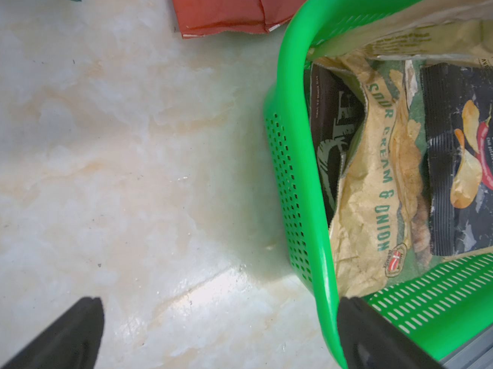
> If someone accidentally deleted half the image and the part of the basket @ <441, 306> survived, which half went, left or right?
left
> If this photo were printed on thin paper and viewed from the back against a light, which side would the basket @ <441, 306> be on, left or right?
left
